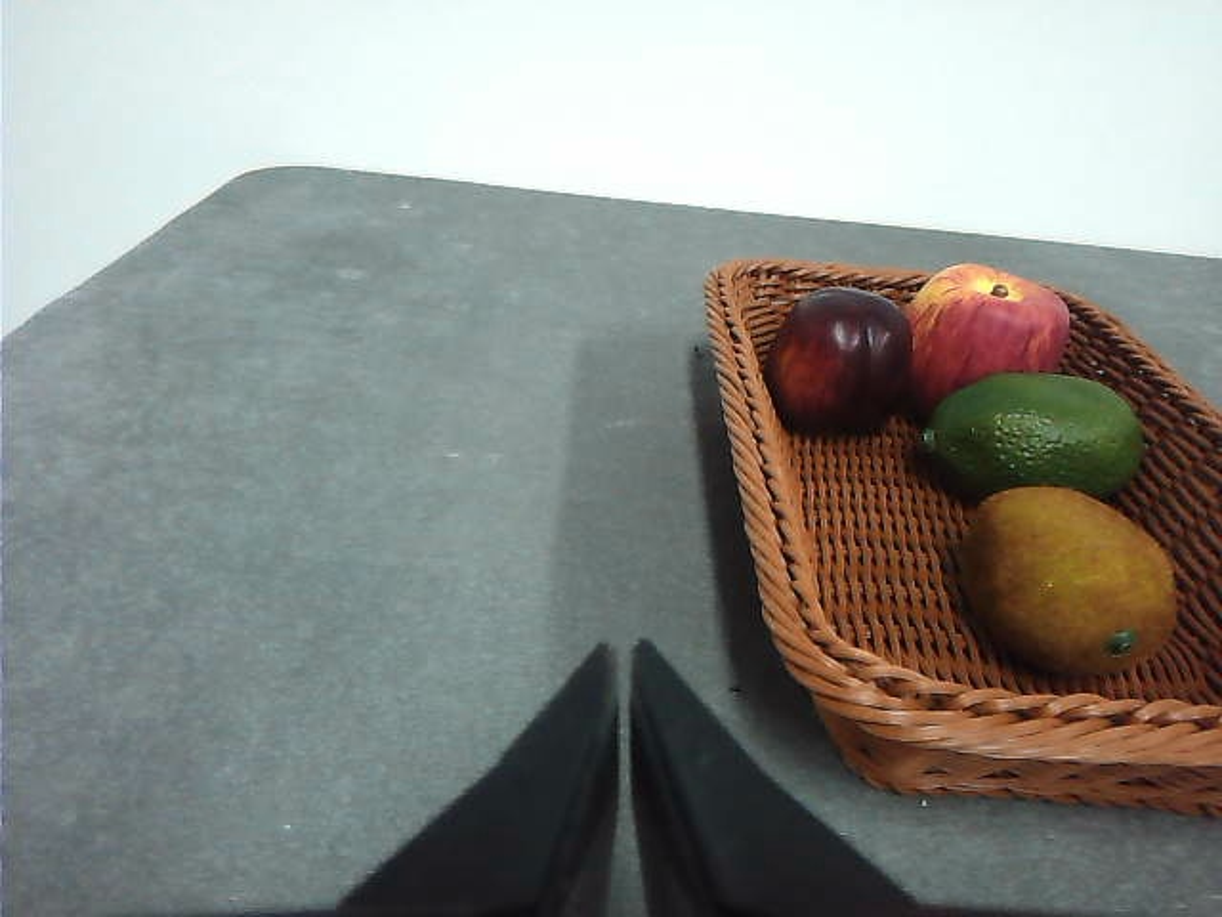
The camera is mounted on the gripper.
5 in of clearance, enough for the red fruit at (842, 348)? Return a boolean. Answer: True
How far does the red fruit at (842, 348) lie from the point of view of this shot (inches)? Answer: 14.4
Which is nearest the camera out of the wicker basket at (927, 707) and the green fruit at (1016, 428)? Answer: wicker basket
